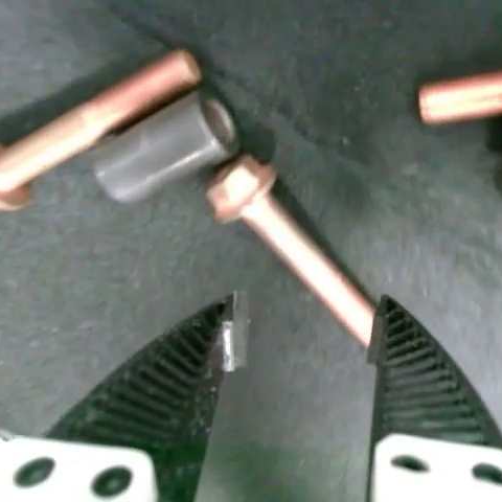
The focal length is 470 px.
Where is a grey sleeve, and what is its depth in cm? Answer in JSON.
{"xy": [163, 150], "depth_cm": 11.9}
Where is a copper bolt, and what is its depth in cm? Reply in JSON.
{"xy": [291, 246], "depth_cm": 13.1}
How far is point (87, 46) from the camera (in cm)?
12.2
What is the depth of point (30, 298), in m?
0.174
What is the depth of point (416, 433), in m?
0.082
